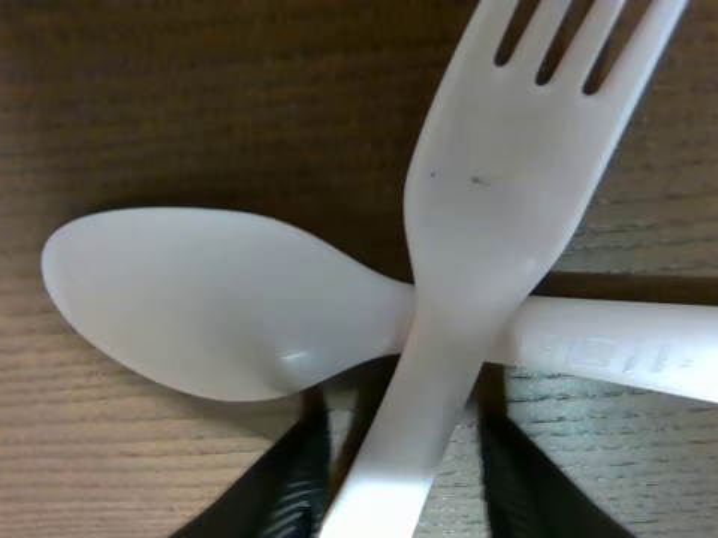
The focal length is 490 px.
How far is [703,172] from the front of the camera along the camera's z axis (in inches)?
2.65

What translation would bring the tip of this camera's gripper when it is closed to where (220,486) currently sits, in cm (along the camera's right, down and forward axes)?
(-3.6, 1.2, 0.9)

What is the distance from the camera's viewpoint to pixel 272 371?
88 mm

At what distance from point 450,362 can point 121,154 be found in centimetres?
6.0

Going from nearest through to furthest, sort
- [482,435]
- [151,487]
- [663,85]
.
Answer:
1. [663,85]
2. [482,435]
3. [151,487]

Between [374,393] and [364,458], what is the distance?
12 mm

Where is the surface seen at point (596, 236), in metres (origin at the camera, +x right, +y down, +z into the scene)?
(0.037, -0.005, 0.073)

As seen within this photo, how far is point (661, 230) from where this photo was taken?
72 mm

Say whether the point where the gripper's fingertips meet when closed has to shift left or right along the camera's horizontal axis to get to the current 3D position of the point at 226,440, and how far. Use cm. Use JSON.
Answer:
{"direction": "left", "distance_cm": 3.3}

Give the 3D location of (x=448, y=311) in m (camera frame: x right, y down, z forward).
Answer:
(0.015, 0.007, 0.078)

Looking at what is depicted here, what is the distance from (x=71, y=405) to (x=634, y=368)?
10.5 cm

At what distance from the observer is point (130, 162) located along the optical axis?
7.4 centimetres

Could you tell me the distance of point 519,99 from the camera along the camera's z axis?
65mm

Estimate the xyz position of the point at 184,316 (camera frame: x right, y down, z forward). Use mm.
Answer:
(-29, 8, 85)

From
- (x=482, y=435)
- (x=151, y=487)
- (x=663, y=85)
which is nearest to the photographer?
(x=663, y=85)

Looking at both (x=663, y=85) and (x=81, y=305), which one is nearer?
(x=663, y=85)

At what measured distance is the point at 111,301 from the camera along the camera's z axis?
8.5cm

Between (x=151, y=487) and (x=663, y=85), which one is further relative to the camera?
(x=151, y=487)

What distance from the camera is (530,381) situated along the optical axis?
0.09 metres

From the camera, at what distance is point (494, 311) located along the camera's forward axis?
7.8 centimetres

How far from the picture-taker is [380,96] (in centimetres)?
6.7

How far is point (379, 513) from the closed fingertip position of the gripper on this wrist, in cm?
1.4
